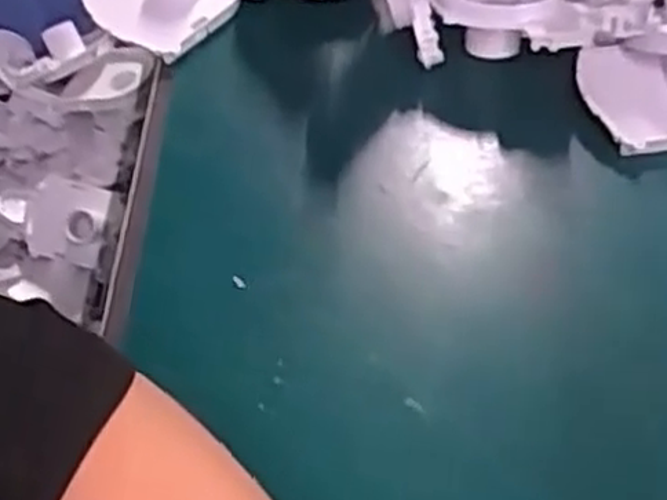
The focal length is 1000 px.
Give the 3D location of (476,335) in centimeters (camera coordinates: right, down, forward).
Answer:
(6.1, 3.7, 43.8)

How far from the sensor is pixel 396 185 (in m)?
0.487

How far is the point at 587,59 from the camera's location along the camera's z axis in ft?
1.682

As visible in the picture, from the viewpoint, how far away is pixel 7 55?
838 mm

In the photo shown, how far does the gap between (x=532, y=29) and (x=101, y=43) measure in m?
0.402

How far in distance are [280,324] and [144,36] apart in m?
0.176

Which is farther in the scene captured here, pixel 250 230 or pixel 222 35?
pixel 222 35

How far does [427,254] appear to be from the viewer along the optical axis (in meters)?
0.467

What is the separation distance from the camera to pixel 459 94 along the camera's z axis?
20.85 inches

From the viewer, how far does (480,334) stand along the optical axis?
43.8 cm

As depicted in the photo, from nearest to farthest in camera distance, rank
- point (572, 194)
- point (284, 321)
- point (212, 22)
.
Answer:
1. point (284, 321)
2. point (572, 194)
3. point (212, 22)

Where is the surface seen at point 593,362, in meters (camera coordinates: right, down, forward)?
(0.107, 0.047, 0.428)

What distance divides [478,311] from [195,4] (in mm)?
226

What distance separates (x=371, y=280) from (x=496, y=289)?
55 millimetres

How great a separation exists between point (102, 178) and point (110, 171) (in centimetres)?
1.5

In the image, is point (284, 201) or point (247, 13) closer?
point (284, 201)

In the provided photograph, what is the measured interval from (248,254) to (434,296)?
8.6 cm

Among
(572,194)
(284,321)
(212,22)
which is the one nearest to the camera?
(284,321)

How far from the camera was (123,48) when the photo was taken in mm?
775

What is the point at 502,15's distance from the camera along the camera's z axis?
1.605ft

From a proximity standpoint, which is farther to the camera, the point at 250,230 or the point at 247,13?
the point at 247,13

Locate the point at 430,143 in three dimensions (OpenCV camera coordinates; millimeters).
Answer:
(47, -52, 504)

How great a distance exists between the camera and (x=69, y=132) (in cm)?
79.8
